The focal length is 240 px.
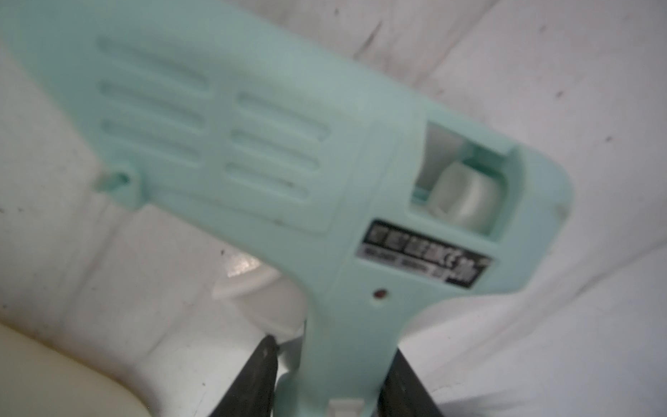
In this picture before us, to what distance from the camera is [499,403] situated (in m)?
0.117

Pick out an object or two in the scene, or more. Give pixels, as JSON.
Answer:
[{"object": "mint glue gun", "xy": [289, 163]}]

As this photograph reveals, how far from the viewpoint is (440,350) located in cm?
9.9

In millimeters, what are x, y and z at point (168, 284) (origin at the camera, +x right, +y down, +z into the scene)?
(-55, 24, 78)

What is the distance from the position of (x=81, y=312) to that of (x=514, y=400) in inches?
7.32

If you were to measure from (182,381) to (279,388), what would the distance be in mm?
50

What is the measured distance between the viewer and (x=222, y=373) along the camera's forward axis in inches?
3.91

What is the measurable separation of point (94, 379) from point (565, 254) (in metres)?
0.175

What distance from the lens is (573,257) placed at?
0.081 m

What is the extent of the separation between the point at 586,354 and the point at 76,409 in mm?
196

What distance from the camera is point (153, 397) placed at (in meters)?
0.104

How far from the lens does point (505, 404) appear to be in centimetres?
11.8

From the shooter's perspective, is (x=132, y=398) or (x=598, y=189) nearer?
(x=598, y=189)

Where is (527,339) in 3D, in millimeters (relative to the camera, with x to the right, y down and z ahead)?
(78, 49, 98)

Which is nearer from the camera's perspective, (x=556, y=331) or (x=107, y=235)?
(x=107, y=235)

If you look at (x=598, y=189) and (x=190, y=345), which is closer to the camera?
(x=598, y=189)

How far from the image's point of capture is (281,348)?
9.3cm

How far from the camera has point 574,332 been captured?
97mm
